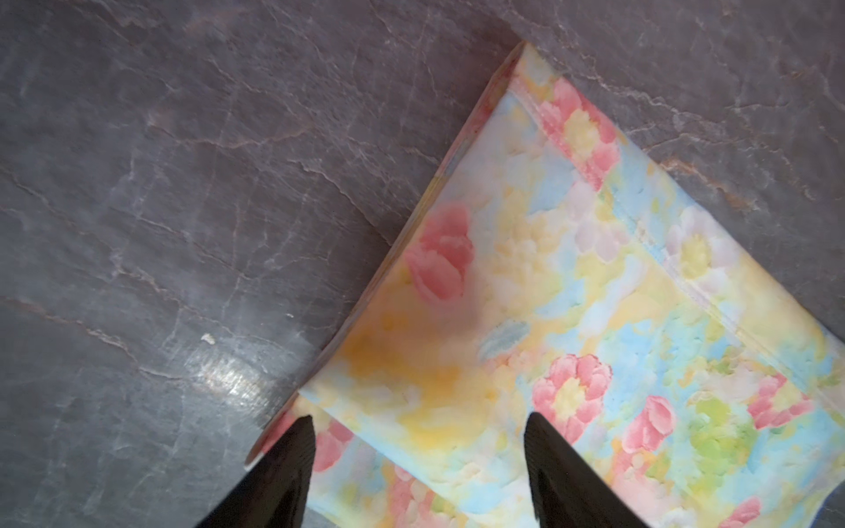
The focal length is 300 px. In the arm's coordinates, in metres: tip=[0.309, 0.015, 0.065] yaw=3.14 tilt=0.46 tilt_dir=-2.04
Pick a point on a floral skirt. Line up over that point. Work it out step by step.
Floral skirt: at (561, 294)
Spot straight below the gripper: (403, 393)
Gap right in the image ≈ 0.073 m
Gap up in the image ≈ 0.034 m
Image right, in the arm's axes = (cos(yaw), sin(yaw)) = (cos(3.14), sin(3.14)) = (-1.000, 0.002)
Image up, in the arm's axes = (-sin(yaw), cos(yaw)) = (-0.002, -1.000)
Move = gap right × image right + gap up × image up = 0.073 × (-1.000, 0.002) + 0.034 × (-0.002, -1.000) = (-0.073, -0.034) m
New position = tip + move = (0.309, 0.015) + (-0.073, -0.034) = (0.236, -0.019) m
Length of the move = √((-0.073)² + (-0.034)²) = 0.081 m
Already lined up (within 0.02 m)? 0.081 ≥ 0.02, so no
